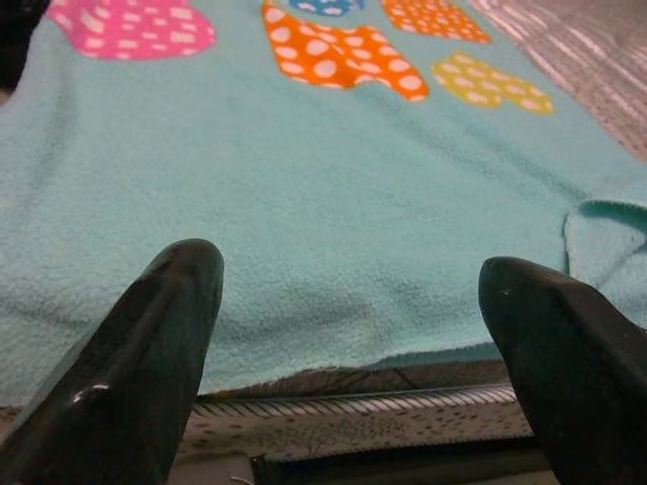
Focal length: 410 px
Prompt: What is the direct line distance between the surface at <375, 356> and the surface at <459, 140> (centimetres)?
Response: Around 19.1 centimetres.

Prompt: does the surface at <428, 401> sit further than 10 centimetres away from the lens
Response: Yes.

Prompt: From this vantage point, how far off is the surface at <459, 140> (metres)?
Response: That's 0.309 metres.

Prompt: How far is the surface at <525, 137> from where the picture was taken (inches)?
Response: That's 13.3 inches.

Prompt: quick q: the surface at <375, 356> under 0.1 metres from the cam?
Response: No.

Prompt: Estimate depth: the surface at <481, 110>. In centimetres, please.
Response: Its depth is about 35.9 centimetres.

